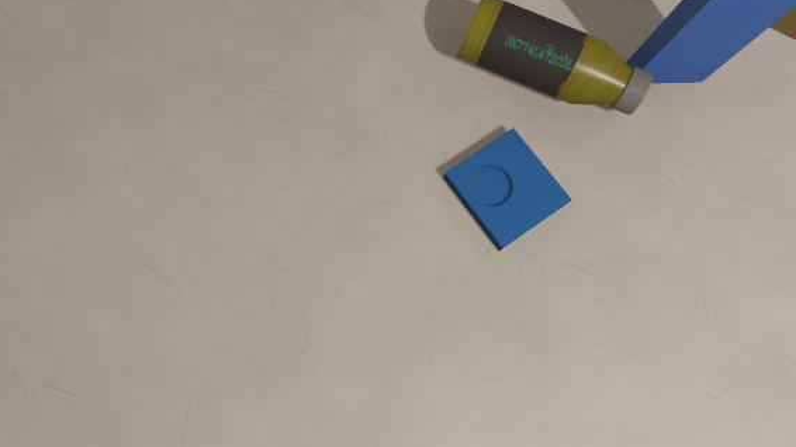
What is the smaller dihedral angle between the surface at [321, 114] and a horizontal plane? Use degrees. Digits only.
0
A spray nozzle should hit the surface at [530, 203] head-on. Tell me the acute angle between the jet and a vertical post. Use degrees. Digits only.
0
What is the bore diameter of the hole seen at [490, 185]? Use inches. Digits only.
1.2
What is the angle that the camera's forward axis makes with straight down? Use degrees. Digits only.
16
